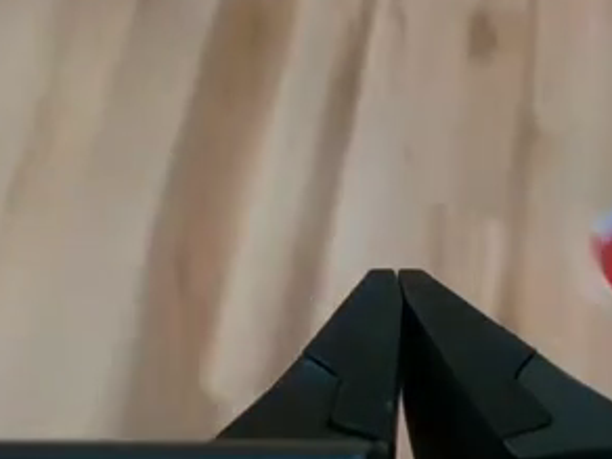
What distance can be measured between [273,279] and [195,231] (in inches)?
1.78

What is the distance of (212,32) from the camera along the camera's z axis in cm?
37.2

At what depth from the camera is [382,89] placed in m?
0.372

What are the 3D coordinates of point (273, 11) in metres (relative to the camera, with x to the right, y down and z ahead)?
(-0.018, -0.124, 0.379)

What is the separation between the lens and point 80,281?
0.328m

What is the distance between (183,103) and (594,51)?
24.2cm

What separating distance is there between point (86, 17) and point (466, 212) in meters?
0.230

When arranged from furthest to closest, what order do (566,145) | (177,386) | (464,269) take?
(566,145) → (464,269) → (177,386)

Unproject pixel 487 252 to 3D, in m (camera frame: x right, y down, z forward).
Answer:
(0.094, 0.012, 0.349)

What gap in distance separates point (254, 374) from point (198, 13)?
198 mm

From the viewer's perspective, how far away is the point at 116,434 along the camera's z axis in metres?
0.310

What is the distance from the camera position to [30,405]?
311mm

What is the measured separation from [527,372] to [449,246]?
283mm

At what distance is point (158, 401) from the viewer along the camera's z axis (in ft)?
1.036

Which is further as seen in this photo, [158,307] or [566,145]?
[566,145]

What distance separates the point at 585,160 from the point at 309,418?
1.142ft

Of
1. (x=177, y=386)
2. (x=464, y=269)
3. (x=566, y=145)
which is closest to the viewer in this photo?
(x=177, y=386)

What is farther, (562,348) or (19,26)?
(19,26)

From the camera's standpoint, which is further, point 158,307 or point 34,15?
point 34,15

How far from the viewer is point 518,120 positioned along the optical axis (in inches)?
14.69

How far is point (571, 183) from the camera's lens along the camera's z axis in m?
0.364

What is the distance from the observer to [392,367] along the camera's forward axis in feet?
0.239

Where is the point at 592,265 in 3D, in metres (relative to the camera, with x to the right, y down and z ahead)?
(0.150, 0.019, 0.351)
